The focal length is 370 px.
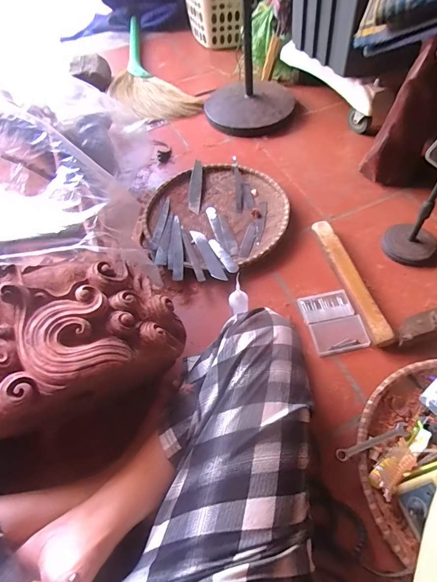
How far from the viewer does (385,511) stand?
1.664 feet

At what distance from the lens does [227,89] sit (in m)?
1.105

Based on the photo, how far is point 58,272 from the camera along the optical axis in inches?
20.76

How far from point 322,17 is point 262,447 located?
962mm

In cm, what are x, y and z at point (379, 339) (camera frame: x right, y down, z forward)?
(28.5, 8.7, 65.1)

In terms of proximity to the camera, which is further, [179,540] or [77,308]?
[77,308]

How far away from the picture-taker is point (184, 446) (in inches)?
18.95

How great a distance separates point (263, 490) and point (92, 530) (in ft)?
0.685

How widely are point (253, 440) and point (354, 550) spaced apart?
21.3 cm

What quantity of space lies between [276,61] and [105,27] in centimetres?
80.9

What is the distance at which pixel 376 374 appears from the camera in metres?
0.634

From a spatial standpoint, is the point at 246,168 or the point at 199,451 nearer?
the point at 199,451

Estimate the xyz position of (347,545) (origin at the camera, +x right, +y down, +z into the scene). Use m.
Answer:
(0.173, 0.341, 0.491)

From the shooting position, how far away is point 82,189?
1.968ft

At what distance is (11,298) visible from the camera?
0.478 meters

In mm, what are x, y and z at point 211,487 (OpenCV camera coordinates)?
(-8, 231, 430)

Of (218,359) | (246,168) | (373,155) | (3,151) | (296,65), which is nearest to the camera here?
(218,359)

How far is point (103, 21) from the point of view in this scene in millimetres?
1484

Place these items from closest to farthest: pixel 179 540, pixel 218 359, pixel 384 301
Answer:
pixel 179 540 < pixel 218 359 < pixel 384 301

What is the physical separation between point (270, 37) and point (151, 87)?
39.7cm

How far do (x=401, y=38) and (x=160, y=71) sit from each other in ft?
3.296

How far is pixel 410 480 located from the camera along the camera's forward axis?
1.713ft

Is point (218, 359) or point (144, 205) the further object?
point (144, 205)
